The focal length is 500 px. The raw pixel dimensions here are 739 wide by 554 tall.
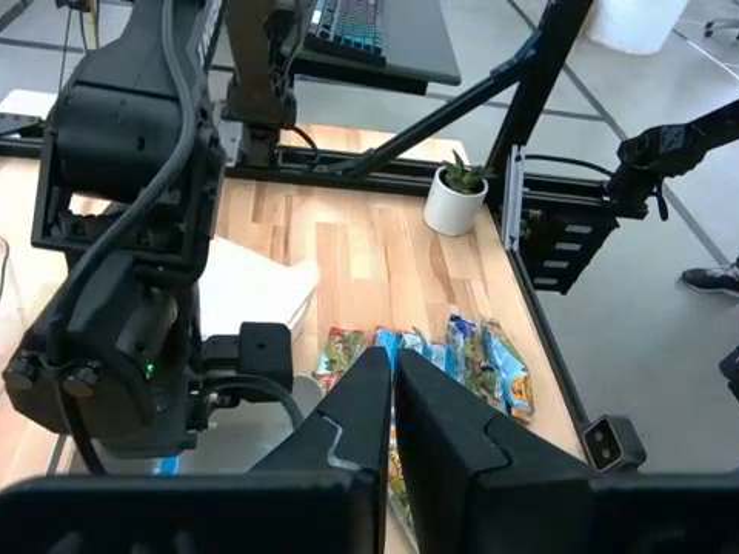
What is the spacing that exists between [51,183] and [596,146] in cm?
294.6

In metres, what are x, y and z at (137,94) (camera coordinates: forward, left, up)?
(0.229, 0.109, 0.086)

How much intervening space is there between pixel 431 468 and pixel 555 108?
10.785 feet

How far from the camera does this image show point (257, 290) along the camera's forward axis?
21.22 inches

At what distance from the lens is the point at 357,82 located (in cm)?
95.9

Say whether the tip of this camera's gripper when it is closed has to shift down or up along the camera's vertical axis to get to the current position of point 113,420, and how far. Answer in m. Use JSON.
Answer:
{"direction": "down", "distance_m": 0.047}

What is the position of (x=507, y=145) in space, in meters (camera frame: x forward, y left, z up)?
(0.727, -0.197, 0.189)

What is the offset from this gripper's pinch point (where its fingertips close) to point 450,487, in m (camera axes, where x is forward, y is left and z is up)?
(-0.043, -0.006, -0.008)

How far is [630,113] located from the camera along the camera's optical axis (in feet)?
10.35

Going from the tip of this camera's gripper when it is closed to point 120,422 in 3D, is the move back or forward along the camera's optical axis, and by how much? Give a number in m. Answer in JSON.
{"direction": "forward", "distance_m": 0.117}

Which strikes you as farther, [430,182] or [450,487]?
[430,182]

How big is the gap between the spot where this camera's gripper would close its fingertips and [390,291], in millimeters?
514

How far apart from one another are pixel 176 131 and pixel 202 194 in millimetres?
31

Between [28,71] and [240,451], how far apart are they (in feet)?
8.94

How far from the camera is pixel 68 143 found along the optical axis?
22.0cm

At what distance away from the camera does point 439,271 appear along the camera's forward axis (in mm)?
666

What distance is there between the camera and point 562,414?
546 millimetres

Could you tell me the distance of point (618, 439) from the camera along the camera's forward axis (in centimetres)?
47.5

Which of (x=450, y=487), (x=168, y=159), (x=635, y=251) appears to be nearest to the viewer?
(x=450, y=487)

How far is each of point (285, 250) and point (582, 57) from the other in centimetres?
380.4

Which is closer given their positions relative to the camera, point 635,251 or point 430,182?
point 430,182

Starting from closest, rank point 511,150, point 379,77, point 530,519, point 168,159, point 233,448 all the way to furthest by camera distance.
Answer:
point 530,519
point 168,159
point 233,448
point 511,150
point 379,77

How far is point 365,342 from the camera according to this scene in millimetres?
550

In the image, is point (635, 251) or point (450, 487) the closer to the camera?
point (450, 487)

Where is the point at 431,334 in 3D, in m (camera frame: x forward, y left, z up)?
(0.588, -0.072, -0.068)

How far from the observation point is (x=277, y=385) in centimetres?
34.4

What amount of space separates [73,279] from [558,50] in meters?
0.63
